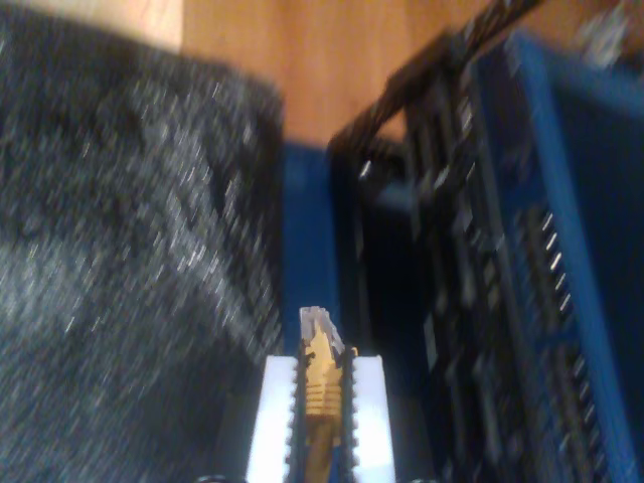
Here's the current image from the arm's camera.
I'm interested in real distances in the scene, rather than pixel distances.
| distance the spot at pixel (354, 322) to the spot at pixel (152, 54) | 11.9 inches. |
| distance the spot at pixel (562, 272) to the spot at pixel (146, 134) | 13.1 inches. |
| distance the spot at pixel (50, 22) to the spot at pixel (126, 115) | 3.5 inches. |
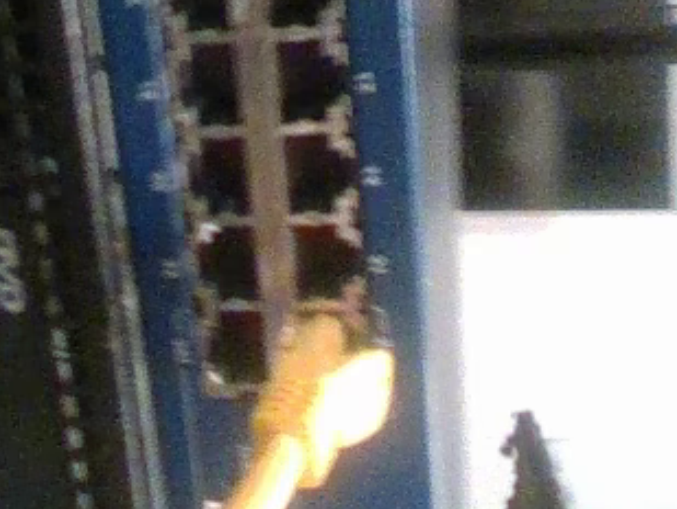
| distance the spot at pixel (391, 154) to the spot at pixel (154, 150) | 1.3 inches. |
| distance the spot at pixel (5, 77) to the spot at pixel (316, 174) | 1.8 inches. |
| distance the spot at pixel (399, 270) to the spot at pixel (356, 86) | 1.1 inches. |
